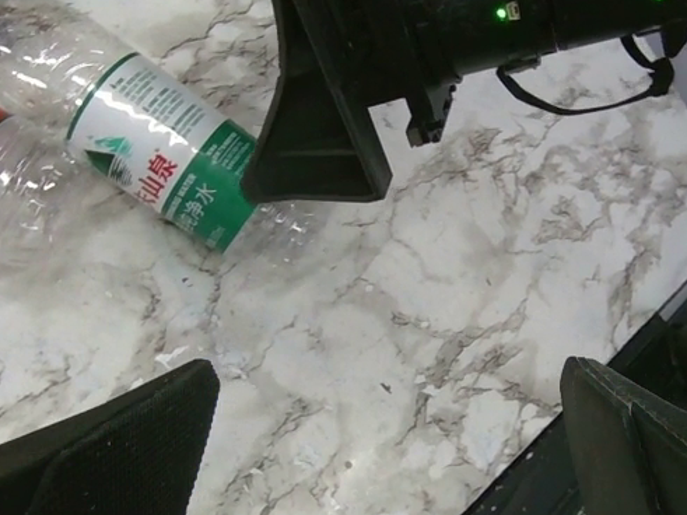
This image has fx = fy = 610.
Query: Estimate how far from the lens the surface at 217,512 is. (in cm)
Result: 31.3 centimetres.
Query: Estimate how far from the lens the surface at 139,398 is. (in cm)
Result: 11.5 centimetres.
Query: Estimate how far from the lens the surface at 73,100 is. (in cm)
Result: 31.0 centimetres.
